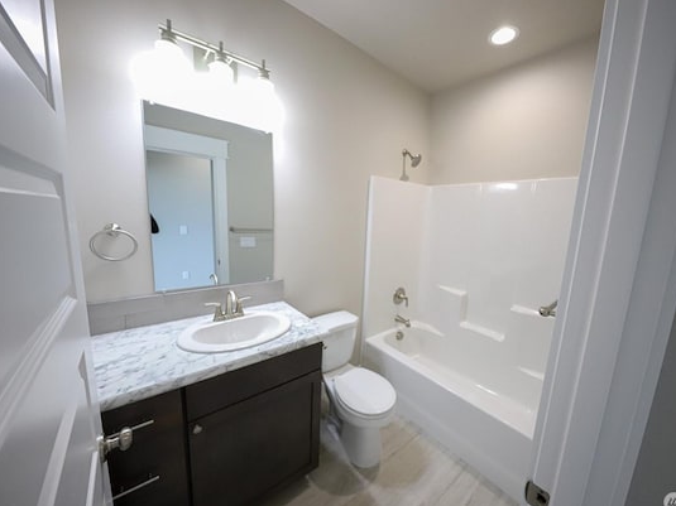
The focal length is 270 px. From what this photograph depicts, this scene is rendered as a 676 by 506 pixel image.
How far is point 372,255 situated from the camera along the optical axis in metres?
2.12

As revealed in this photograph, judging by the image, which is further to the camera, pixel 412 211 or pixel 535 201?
pixel 412 211

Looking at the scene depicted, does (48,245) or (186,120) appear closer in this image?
(48,245)

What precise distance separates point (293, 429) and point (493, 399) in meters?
1.42

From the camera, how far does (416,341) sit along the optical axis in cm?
237

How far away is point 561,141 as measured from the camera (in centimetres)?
169

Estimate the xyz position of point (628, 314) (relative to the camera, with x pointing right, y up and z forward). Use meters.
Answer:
(0.41, -0.09, 0.34)

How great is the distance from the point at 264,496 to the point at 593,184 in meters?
1.64

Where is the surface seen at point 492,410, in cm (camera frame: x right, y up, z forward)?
(86, -87, 142)

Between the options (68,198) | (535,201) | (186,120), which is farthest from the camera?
(535,201)

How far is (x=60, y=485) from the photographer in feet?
1.32

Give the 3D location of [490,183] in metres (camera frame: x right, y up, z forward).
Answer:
(1.16, 0.52, 1.94)

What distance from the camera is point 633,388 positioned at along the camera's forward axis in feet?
1.16

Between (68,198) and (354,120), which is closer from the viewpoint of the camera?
(68,198)

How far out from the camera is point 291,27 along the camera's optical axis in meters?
1.61

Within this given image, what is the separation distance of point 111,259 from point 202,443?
0.84 meters

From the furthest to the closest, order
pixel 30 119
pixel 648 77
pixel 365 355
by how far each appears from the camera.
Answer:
pixel 365 355 → pixel 30 119 → pixel 648 77

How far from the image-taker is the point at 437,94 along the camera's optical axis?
2349 millimetres

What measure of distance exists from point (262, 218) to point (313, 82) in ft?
3.00

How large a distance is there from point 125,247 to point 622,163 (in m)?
1.62

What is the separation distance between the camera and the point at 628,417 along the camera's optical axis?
362 mm

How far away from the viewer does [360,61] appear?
192 cm

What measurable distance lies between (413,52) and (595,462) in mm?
2266
